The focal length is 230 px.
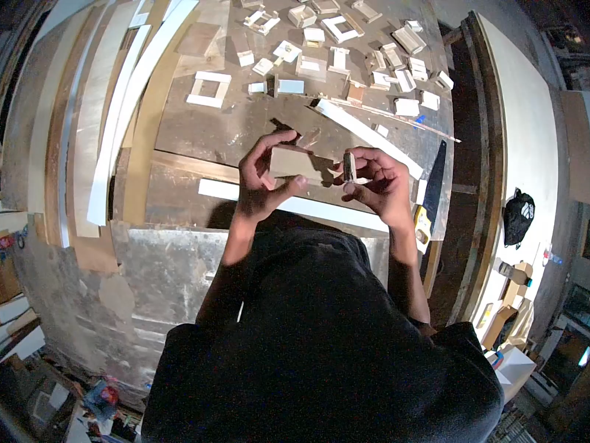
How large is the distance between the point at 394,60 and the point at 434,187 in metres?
0.45

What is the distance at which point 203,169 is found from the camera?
1.959 feet

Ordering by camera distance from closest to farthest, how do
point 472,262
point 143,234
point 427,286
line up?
point 472,262
point 143,234
point 427,286

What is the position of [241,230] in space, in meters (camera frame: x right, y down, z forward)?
(-0.082, 0.013, 0.344)

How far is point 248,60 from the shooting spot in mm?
528

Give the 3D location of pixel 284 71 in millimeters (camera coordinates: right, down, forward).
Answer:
(-28, -435, 561)

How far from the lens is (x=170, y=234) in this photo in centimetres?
127.1

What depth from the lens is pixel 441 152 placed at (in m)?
0.66

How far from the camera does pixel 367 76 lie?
0.60 metres

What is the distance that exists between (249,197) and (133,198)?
0.50m

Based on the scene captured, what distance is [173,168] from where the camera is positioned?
0.58m

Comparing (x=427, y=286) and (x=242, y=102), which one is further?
(x=427, y=286)

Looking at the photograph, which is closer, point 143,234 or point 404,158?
point 404,158

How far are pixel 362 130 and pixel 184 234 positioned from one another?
3.764 ft

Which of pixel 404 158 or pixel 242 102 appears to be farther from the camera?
pixel 404 158

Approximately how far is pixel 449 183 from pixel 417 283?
20.93 inches

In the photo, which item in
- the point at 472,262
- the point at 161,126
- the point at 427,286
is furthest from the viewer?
the point at 427,286

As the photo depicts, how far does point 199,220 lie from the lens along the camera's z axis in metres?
0.63

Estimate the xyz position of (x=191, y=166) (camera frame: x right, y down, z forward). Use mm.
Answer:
(-294, -156, 592)

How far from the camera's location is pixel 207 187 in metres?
0.60

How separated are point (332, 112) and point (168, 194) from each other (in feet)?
1.74

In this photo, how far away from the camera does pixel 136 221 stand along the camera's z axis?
58.6 cm

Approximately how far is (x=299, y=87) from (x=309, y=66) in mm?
75
